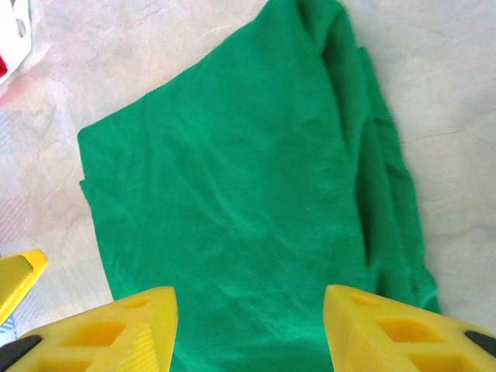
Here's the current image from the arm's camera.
What's the straight-line gap from fingertip to the green cloth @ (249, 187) in centimeters? 7.1
